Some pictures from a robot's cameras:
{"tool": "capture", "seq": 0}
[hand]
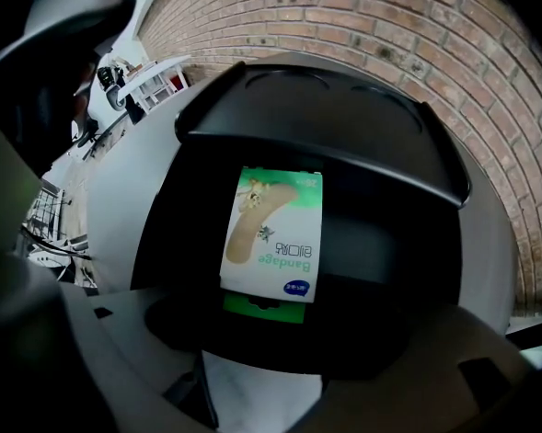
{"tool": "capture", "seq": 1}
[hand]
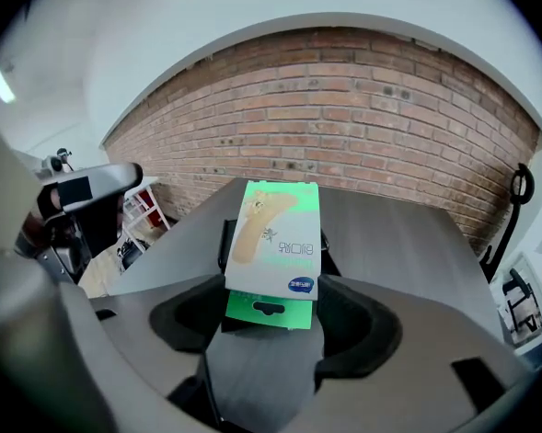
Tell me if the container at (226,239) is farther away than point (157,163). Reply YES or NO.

NO

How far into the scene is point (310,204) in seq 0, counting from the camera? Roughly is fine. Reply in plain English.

Maybe 90 mm.

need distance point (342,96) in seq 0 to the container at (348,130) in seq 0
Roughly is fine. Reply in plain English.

It comes to 50 mm.

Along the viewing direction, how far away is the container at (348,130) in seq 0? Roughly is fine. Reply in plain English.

Close to 79 mm.

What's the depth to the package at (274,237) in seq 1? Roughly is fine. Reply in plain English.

Close to 98 mm.

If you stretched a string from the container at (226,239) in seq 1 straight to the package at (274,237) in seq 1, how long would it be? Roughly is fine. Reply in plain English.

That's roughly 255 mm.

